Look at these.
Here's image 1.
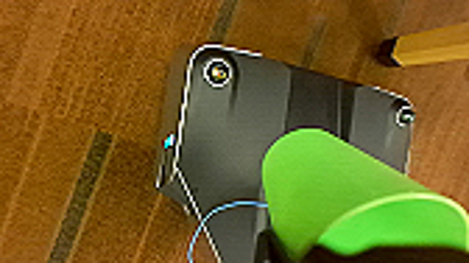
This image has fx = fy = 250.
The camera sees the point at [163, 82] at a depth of 0.715 meters.
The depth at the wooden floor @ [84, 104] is 0.662 meters.
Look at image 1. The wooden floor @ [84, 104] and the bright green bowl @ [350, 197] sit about 0.718 meters from each other.
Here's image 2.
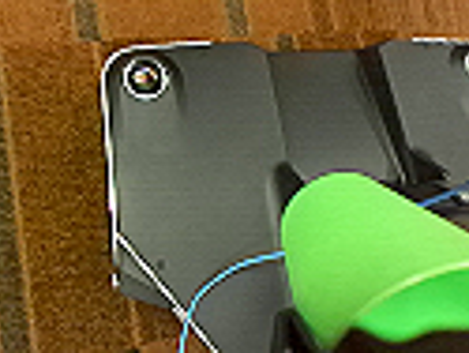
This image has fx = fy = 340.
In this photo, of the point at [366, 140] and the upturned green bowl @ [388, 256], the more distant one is the point at [366, 140].
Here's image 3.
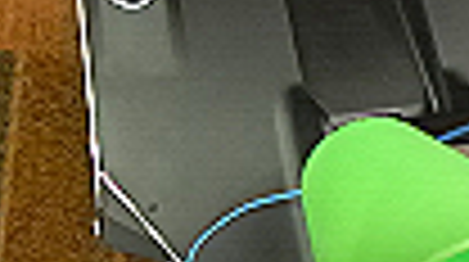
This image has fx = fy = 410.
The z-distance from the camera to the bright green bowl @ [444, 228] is 0.102 meters.
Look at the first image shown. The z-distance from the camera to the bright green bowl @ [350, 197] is 0.100 meters.
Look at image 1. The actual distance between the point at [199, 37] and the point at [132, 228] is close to 0.592 meters.
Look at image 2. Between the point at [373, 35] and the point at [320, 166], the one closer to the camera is the point at [320, 166].
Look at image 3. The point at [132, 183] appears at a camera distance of 0.389 meters.
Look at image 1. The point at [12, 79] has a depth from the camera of 0.609 meters.
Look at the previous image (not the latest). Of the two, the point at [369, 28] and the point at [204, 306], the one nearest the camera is the point at [204, 306].
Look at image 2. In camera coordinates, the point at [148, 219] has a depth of 0.396 meters.
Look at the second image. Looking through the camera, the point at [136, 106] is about 0.425 meters away.
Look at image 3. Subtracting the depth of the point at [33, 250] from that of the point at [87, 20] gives -0.228 meters.
